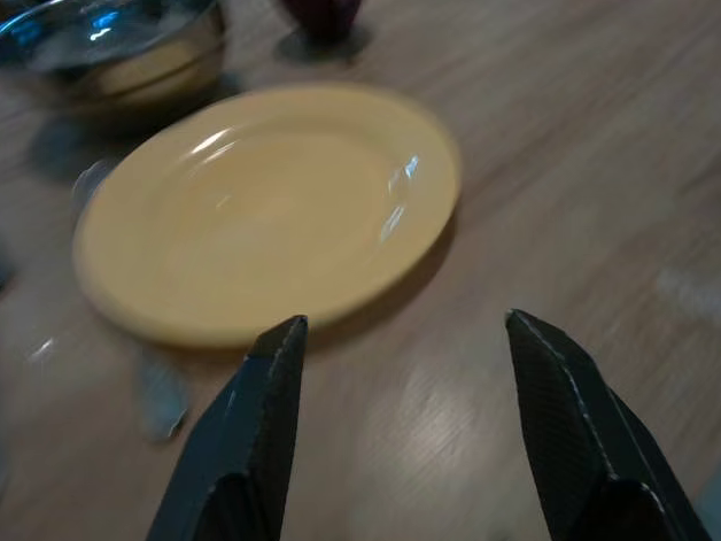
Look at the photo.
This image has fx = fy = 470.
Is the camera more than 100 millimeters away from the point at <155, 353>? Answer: Yes.
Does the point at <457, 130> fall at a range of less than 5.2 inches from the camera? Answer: No.
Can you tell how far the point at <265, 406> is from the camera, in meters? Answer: 0.07 meters.
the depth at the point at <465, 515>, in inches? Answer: 6 inches.
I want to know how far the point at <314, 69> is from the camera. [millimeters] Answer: 382 millimeters.
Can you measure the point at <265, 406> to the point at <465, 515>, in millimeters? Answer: 111 millimeters.
